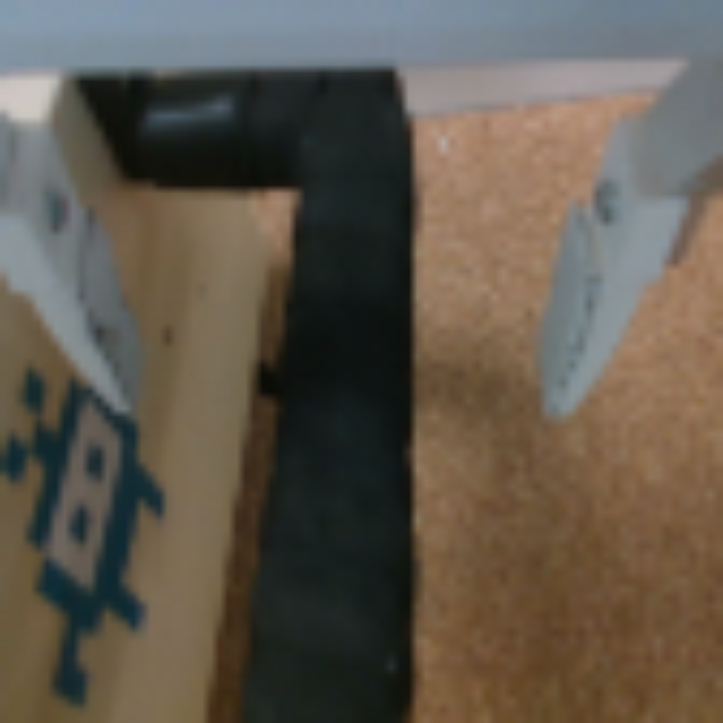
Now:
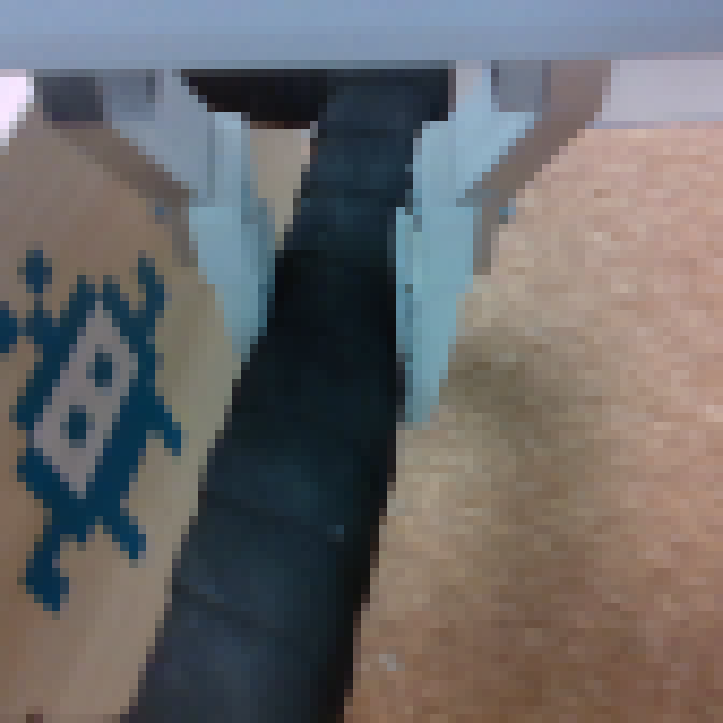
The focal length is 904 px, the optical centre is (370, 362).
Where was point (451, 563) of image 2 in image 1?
hidden
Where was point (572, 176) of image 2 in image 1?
hidden
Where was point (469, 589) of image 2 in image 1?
hidden
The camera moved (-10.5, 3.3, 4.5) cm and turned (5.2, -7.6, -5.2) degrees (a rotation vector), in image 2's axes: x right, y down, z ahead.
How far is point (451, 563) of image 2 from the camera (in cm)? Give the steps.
Same point in image 1: hidden, so can't triangulate
Estimated depth ≈ 29.8 cm
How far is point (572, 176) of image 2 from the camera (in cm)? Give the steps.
Same point in image 1: hidden, so can't triangulate
Estimated depth ≈ 40.2 cm
